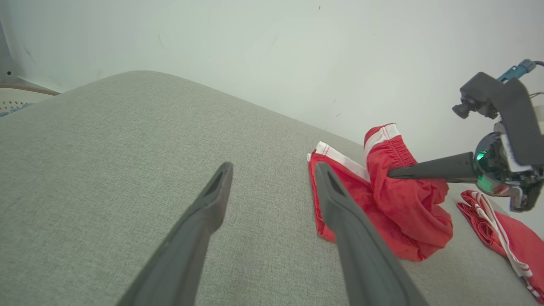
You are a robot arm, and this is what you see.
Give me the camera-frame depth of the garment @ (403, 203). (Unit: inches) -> 8.4 in
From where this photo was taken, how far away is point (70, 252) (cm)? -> 14.8 cm
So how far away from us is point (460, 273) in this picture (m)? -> 0.251 m
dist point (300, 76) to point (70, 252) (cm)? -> 57.0 cm
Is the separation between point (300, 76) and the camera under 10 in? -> nope
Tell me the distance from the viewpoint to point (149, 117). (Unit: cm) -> 29.4 cm
